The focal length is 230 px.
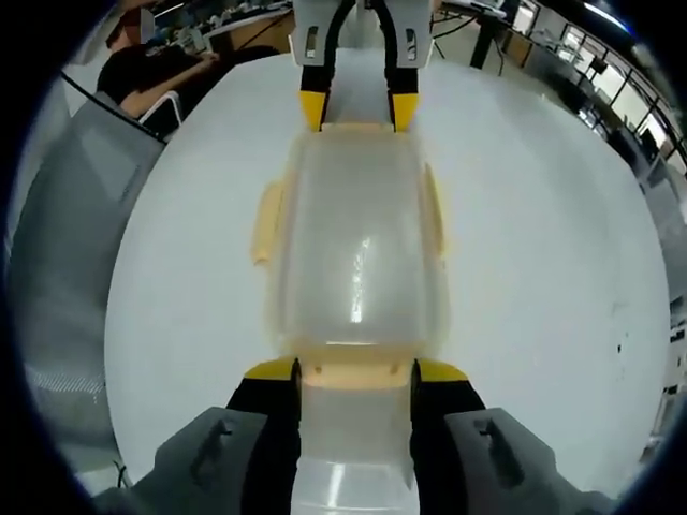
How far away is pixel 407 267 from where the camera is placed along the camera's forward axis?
139 mm

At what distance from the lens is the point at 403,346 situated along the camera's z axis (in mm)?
123

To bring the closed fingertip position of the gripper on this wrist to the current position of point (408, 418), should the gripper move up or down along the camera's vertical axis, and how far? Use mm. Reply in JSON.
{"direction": "down", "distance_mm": 40}

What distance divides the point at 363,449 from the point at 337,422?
0.026 meters

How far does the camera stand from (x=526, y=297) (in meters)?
0.133

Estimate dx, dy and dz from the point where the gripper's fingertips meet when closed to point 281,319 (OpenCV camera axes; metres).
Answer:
(-0.054, -0.020, 0.003)

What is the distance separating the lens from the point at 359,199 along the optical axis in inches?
6.14

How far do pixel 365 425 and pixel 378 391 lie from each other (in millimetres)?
25

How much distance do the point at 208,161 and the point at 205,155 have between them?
1.5 centimetres

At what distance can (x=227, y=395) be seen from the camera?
11.5 centimetres

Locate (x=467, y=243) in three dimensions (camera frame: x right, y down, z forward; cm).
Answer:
(8.2, -1.3, 14.7)

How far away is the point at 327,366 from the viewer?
116 millimetres

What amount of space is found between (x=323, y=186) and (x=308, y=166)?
0.026 metres

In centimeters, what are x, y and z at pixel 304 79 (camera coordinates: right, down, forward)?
(-3.6, -13.5, 12.7)

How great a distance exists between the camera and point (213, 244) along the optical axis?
150mm

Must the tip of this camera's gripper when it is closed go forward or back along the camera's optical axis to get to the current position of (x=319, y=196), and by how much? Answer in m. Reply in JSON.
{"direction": "forward", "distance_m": 0.031}

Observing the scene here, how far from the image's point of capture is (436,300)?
0.435ft

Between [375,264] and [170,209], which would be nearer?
[375,264]

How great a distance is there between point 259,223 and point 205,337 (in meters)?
0.091

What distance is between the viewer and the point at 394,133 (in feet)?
0.585

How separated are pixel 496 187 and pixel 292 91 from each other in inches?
9.95

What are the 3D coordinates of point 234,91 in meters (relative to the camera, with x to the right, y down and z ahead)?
(-0.174, -0.251, 0.232)

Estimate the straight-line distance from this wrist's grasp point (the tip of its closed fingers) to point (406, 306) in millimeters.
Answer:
35

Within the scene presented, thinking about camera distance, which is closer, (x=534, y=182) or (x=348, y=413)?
(x=348, y=413)

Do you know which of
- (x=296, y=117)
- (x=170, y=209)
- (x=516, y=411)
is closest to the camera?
(x=516, y=411)

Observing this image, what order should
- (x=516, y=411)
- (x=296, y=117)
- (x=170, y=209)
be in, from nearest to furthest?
(x=516, y=411) < (x=170, y=209) < (x=296, y=117)

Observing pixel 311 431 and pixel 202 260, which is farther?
pixel 202 260
